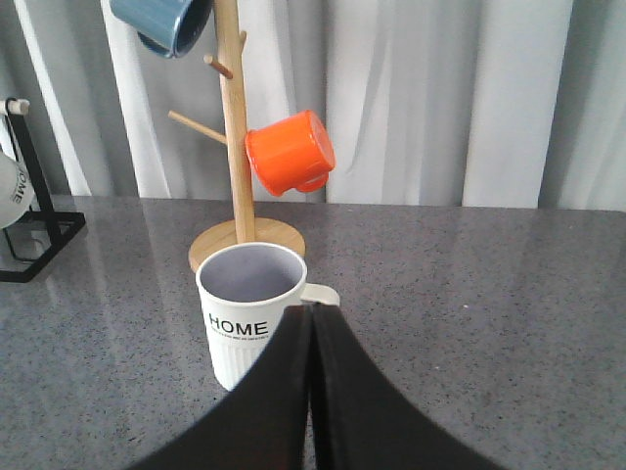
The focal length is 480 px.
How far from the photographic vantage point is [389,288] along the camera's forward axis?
50.1 centimetres

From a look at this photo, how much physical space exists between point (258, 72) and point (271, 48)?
3.3 cm

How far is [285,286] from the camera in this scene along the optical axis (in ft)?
1.31

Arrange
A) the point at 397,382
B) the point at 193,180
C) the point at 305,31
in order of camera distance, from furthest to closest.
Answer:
the point at 193,180, the point at 305,31, the point at 397,382

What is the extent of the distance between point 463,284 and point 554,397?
146 millimetres

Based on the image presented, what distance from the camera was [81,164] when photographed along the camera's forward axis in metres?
0.68

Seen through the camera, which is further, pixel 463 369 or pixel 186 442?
pixel 463 369

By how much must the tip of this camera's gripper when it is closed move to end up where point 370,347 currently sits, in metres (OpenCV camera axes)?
(0.051, 0.078, 0.312)

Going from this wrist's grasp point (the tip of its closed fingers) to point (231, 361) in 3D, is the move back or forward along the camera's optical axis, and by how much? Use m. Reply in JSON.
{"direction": "forward", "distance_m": 0.245}

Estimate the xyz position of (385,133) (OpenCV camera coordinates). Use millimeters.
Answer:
(95, -112, 604)

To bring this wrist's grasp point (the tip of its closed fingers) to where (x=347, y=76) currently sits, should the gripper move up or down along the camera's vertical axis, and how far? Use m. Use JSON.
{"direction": "up", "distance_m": 0.207}

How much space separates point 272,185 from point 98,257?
0.24 metres

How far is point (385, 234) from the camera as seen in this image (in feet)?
1.95

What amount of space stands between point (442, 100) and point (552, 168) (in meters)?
0.17

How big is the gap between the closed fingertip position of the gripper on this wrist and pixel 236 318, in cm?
22.9

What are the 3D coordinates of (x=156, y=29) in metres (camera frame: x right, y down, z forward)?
(-0.136, -0.172, 0.431)

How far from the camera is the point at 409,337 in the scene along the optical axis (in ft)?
1.44

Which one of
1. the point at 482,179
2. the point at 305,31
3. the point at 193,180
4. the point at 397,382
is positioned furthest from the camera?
the point at 193,180

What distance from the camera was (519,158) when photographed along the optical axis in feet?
1.99

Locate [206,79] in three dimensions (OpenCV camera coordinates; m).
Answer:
(-0.135, -0.189, 0.636)

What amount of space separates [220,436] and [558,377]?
0.41 m

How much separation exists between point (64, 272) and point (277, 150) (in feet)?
0.92

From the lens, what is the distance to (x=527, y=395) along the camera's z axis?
1.256 ft

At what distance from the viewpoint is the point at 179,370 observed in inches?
16.07

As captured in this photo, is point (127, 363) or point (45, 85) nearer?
point (127, 363)

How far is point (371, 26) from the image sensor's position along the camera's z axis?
0.54 metres

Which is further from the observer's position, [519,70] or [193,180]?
[193,180]
